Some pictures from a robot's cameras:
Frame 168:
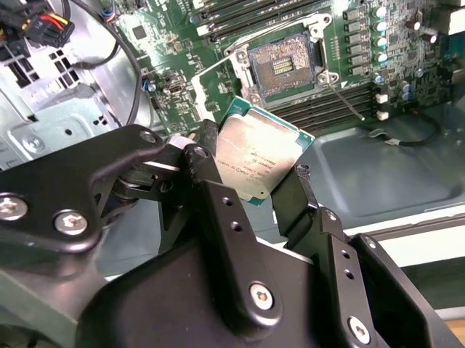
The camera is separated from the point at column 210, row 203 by 8.4 centimeters.
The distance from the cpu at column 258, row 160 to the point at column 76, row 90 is 18.6 centimeters.
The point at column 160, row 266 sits 6.6 centimeters from the camera.
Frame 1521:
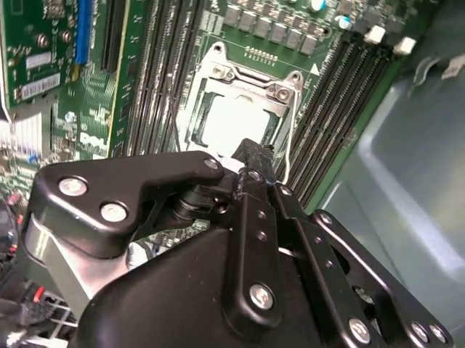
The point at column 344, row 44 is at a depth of 18.1 centimeters.
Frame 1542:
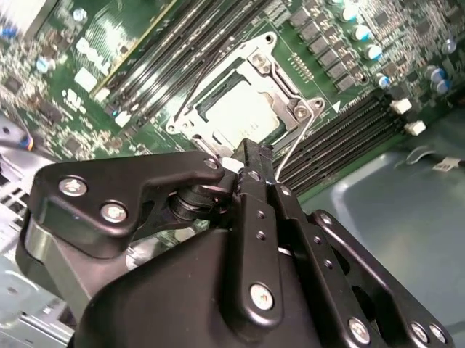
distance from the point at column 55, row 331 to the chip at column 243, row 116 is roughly 22.6 centimeters
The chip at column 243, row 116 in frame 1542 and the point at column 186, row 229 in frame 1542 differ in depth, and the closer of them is the chip at column 243, row 116 in frame 1542.
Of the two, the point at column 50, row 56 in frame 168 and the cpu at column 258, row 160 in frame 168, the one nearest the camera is the cpu at column 258, row 160 in frame 168.
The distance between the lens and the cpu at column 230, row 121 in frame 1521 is 20.6 centimeters.
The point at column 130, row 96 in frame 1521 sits 19.9 centimeters from the camera.
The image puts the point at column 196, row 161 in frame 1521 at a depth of 11.0 centimeters.
